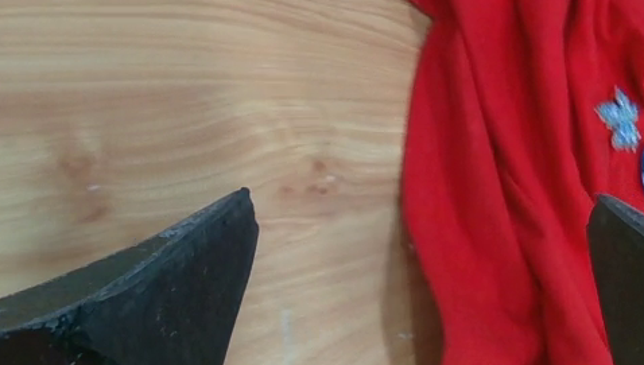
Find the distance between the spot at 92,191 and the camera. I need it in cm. 22.6 centimeters
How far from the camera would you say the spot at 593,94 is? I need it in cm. 32.8 centimeters
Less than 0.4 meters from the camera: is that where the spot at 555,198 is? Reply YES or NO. YES
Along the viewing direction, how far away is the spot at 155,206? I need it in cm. 23.3 centimeters
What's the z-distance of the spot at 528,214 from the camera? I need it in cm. 27.3 centimeters
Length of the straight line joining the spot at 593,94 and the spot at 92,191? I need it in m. 0.270 meters
